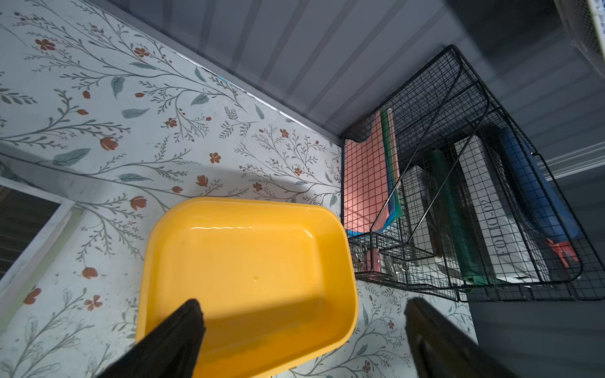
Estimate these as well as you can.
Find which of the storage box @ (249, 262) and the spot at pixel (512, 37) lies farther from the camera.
the spot at pixel (512, 37)
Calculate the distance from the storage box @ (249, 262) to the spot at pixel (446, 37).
435 millimeters
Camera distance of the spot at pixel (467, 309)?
560 millimeters
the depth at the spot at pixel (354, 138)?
496 millimeters
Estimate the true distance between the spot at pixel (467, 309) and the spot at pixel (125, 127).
810 millimeters
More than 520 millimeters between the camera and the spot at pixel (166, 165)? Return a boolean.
false
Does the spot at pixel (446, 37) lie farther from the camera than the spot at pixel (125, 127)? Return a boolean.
true
